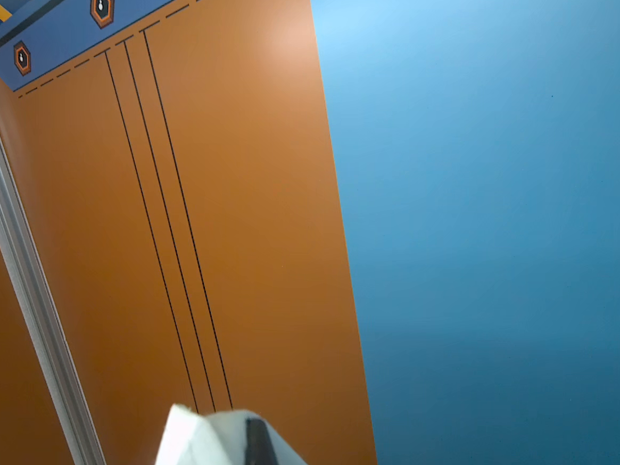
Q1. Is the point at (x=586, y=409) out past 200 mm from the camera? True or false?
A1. true

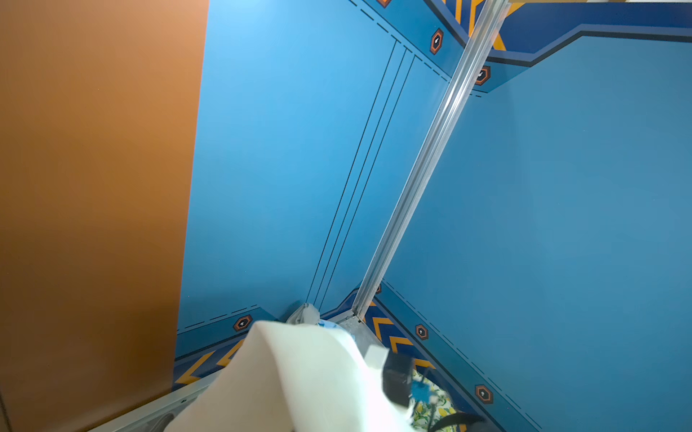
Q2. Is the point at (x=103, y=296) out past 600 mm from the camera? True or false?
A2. false

